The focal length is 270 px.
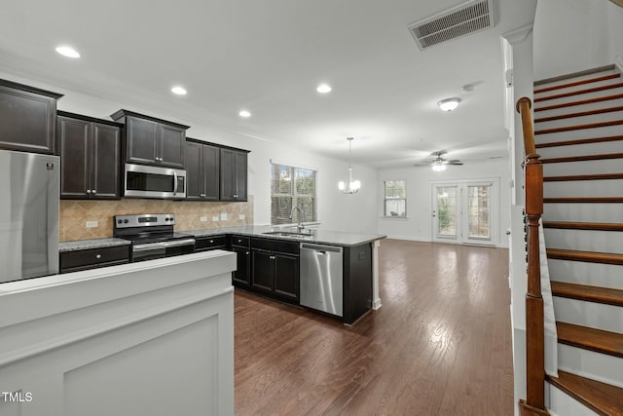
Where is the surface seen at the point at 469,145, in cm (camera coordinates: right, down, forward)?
(379, -149, 648)

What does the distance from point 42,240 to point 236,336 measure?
201 centimetres

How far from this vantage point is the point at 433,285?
4.39m

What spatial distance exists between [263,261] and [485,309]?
9.77ft

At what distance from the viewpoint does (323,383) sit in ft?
6.69

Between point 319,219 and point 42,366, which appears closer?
point 42,366

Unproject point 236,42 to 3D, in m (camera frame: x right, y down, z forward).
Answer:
(-0.68, -1.50, 2.45)

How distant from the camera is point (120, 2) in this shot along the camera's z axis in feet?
6.47

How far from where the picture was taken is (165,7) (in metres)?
2.02

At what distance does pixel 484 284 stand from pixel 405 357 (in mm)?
2854

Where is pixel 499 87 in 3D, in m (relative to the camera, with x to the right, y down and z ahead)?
(2.36, -1.51, 3.39)

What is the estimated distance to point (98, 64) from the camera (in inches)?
110

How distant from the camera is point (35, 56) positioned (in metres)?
2.66

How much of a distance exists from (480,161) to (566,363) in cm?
834

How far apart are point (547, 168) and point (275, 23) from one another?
2850 mm

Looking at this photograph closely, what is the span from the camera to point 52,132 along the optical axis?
2.76m

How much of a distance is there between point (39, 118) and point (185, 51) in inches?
63.6

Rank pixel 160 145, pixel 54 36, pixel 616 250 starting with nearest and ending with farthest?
pixel 616 250 → pixel 54 36 → pixel 160 145

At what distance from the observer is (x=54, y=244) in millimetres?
2580

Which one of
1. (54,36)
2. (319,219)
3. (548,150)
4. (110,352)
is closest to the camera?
(110,352)

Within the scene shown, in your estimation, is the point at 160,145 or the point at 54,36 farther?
the point at 160,145

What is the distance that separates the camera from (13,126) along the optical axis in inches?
99.7
